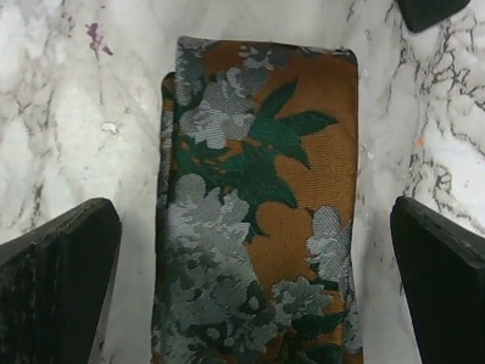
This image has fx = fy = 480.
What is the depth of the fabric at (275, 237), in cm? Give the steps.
Real size ≈ 4.8 cm
Opposite edges: (156, 237), (350, 237)
Apparent size = 350 − 156 = 194 px
Depth = focal length × real size / apparent size = 480 × 4.8 / 194 = 11.9 cm
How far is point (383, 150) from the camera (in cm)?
16.5
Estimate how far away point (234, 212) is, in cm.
11.6
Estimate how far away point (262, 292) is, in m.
0.115
